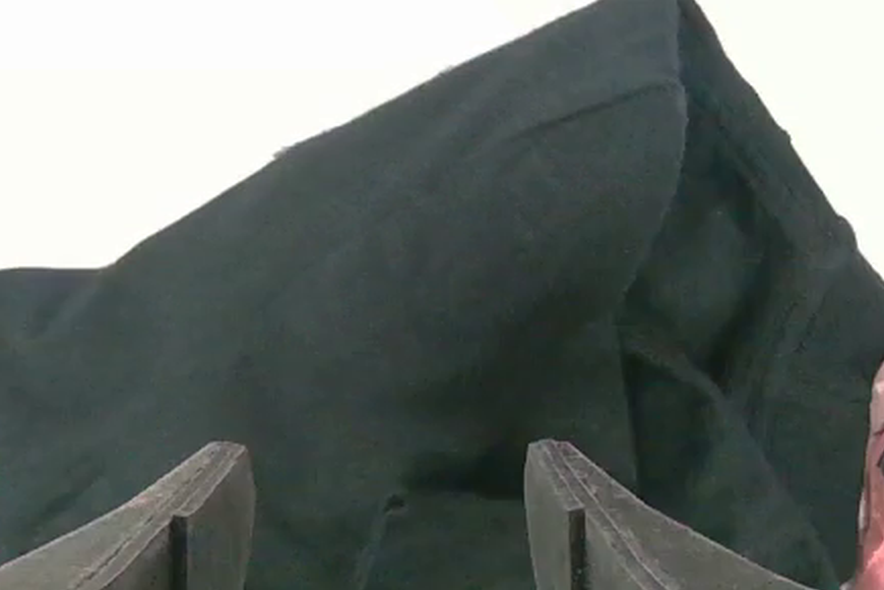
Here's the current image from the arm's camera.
Query: What is the lateral distance, with direction, from the gripper tips to the black cloth located at (437, 273) (centimeters)?
Result: 1.1 cm right
Query: How far ahead of the fingertips, along the approach axis, is the black cloth located at (437, 273) (centimeters)?
Result: ~7.5 cm
